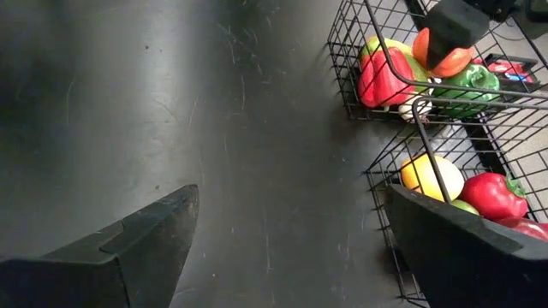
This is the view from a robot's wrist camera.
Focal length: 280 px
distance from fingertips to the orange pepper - 383 millimeters
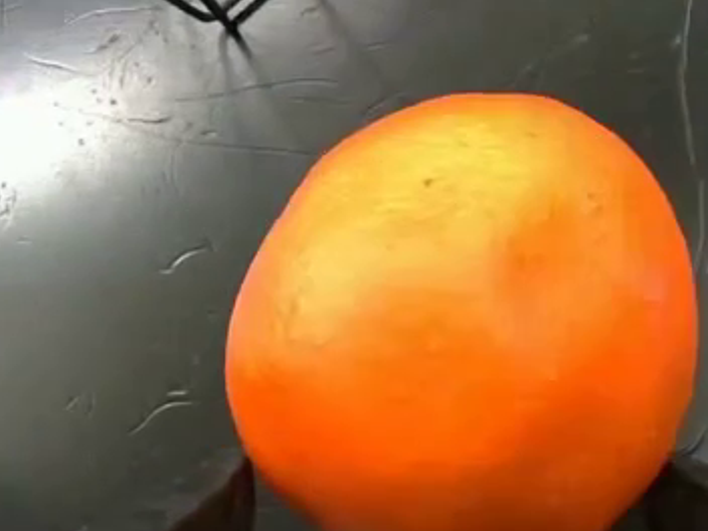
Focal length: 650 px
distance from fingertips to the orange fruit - 35 millimeters
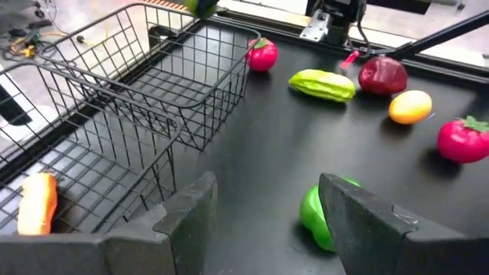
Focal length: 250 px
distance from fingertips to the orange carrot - 338 millimeters
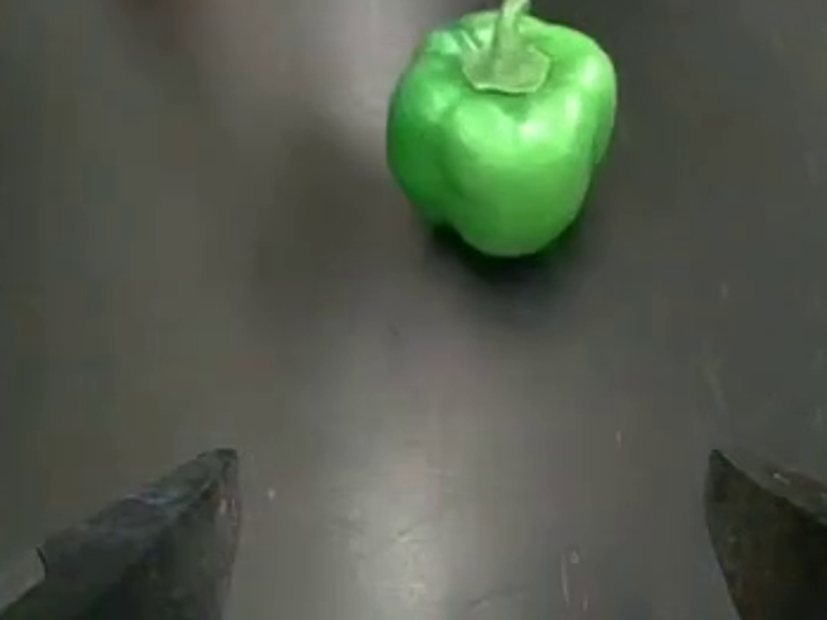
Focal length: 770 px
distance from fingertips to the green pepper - 161 millimeters
